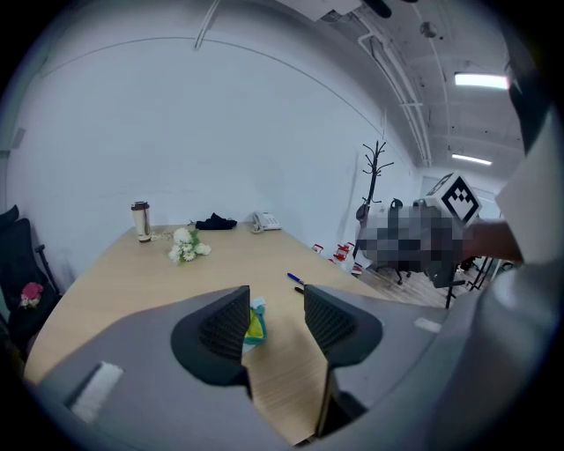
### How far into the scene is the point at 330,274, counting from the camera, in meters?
About 0.473 m from the camera.

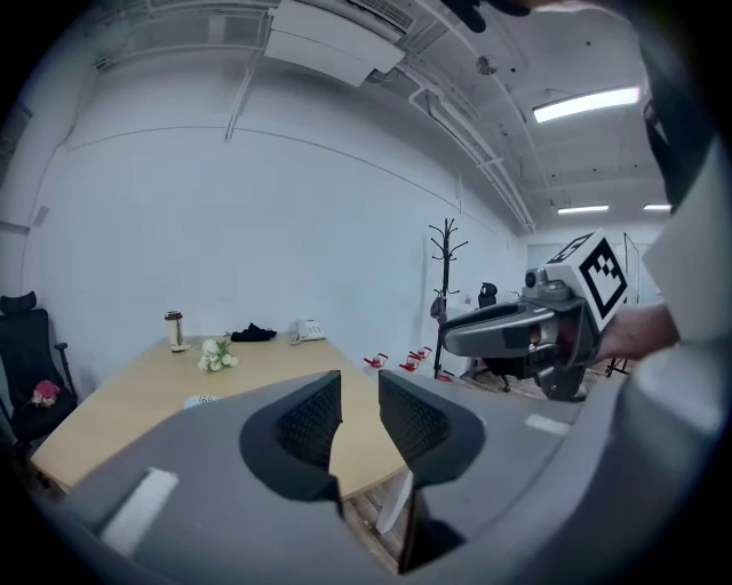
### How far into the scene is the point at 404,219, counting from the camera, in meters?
About 1.593 m from the camera.

